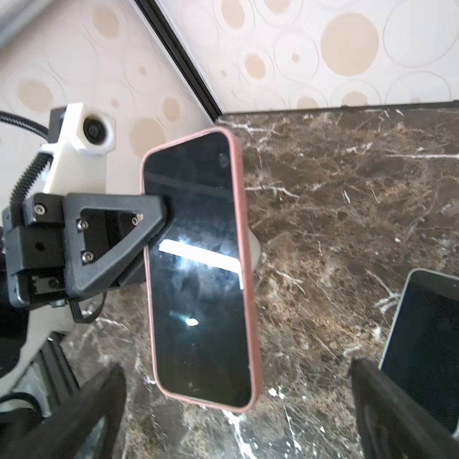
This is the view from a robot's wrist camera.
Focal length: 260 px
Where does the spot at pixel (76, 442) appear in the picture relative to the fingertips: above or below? Below.
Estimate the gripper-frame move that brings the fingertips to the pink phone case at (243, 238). Right 0.1 in, up 0.9 in, forward 2.3 in.
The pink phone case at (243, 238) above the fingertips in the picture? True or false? True.
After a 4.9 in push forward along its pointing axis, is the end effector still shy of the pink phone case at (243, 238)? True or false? False.
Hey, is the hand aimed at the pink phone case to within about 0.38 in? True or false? False.
